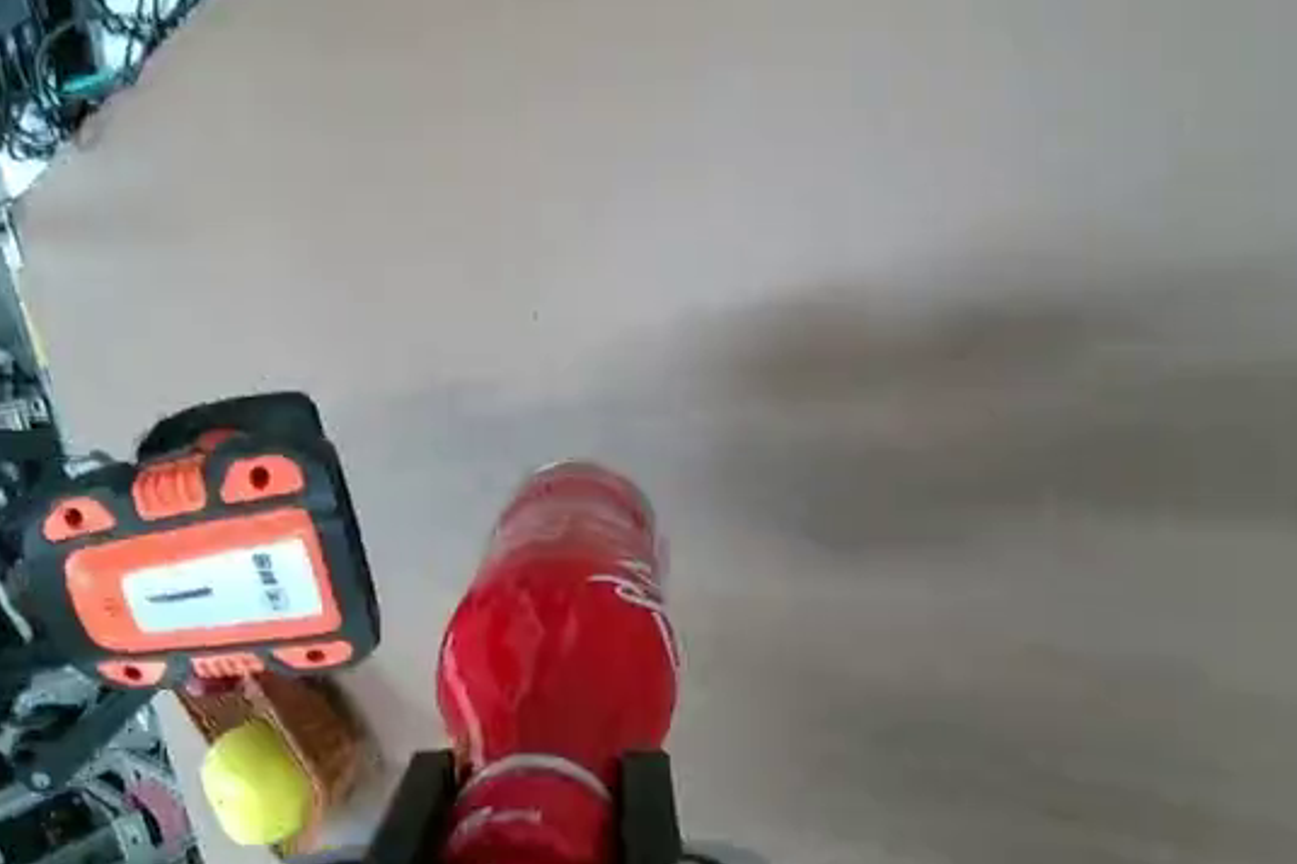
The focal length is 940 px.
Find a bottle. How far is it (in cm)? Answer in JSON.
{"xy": [552, 652], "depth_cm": 16.9}
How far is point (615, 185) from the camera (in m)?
0.480
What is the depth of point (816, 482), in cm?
44.5
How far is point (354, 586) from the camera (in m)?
0.249
